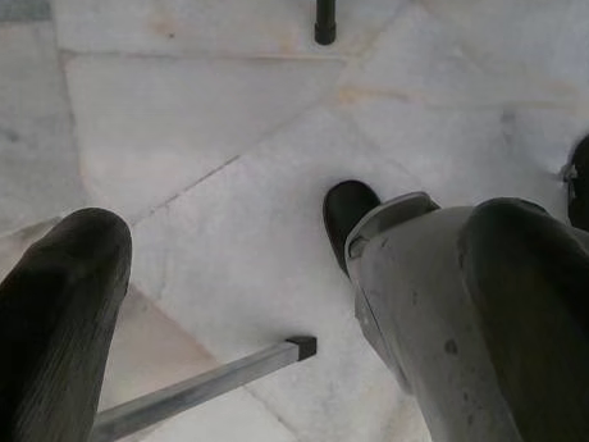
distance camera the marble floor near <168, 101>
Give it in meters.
0.585 m
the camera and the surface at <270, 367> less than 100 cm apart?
yes
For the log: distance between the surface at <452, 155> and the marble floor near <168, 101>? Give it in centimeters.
33.1 cm
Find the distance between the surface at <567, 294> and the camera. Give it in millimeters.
75 mm
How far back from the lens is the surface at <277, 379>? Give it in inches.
23.9 in
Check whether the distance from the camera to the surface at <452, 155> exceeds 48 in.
no
